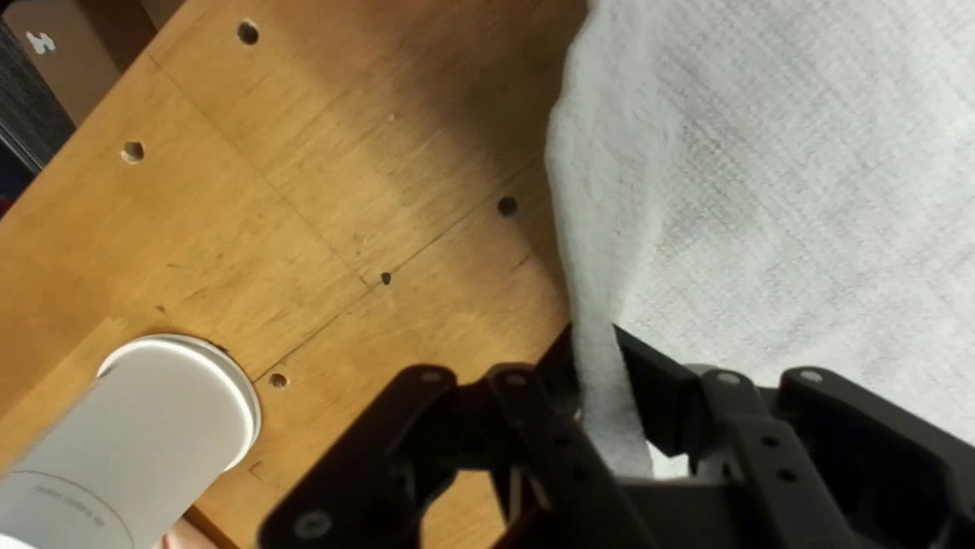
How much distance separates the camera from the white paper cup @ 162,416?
26.3 cm
